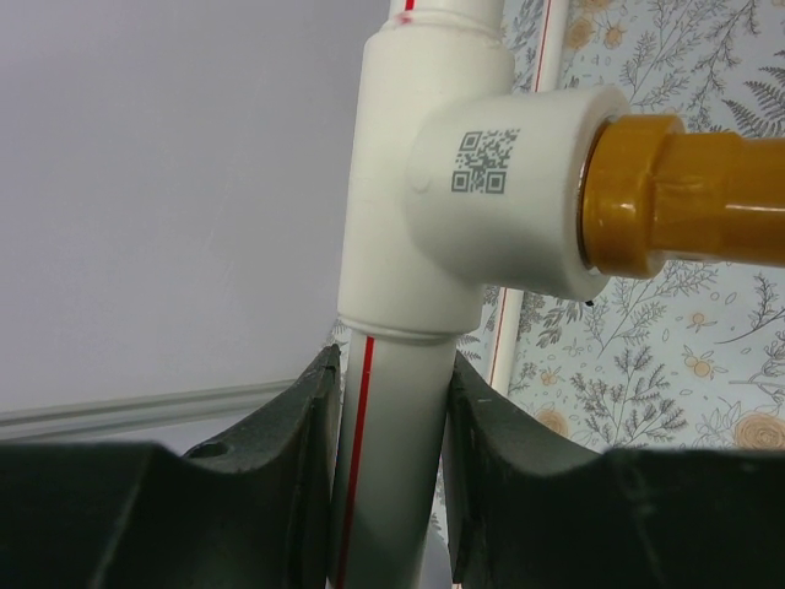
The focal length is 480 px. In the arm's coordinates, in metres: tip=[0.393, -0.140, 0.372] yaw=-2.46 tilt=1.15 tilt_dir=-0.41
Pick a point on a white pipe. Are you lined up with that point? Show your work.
White pipe: pixel (503, 365)
Where the gripper would land if lowered straight down: (701, 340)
Offset right in the image ≈ -0.195 m
Offset up in the image ≈ -0.027 m
Image right, in the arm's axes = (cos(yaw), sin(yaw)) = (cos(-2.46), sin(-2.46)) = (-0.777, -0.630)
Image up, in the arm's axes = (-sin(yaw), cos(yaw)) = (0.630, -0.777)
Move = offset right · image right + offset up · image up = -0.195 · (-0.777, -0.630) + (-0.027) · (0.630, -0.777) = (0.135, 0.144) m
Goal = tip + move = (0.393, -0.140) + (0.135, 0.144) = (0.528, 0.004) m
Distance to move = √(0.135² + 0.144²) = 0.197 m
Lined up (within 0.02 m)? 0.197 ≥ 0.02, so no
